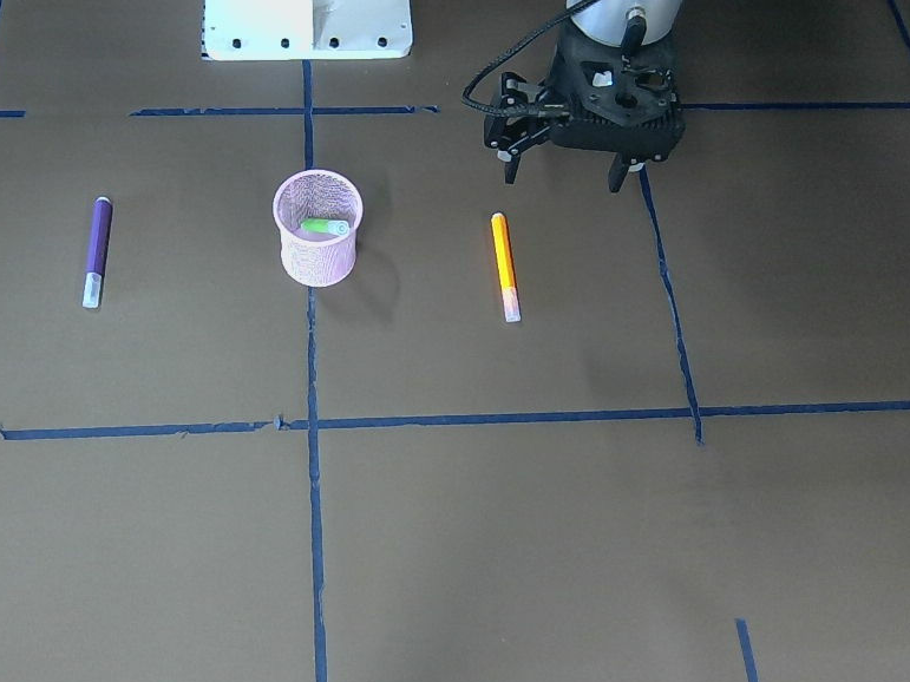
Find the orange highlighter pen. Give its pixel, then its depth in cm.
(505, 260), 91.6 cm
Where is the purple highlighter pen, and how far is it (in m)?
(102, 214), 0.918 m
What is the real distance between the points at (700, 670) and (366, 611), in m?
0.31
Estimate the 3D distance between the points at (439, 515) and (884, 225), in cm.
64.5
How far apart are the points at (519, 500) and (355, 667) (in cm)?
22.3
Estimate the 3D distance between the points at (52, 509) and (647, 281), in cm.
67.6
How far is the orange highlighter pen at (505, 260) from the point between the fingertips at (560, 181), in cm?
20.2
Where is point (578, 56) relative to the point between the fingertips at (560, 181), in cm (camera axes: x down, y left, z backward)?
-5.6, 2.5, 16.4
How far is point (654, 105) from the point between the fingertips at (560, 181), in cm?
18.8
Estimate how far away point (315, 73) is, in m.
1.01
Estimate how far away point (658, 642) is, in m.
0.76
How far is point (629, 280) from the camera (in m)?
0.92
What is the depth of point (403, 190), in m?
0.96
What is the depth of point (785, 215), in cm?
96.6
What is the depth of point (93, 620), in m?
0.75
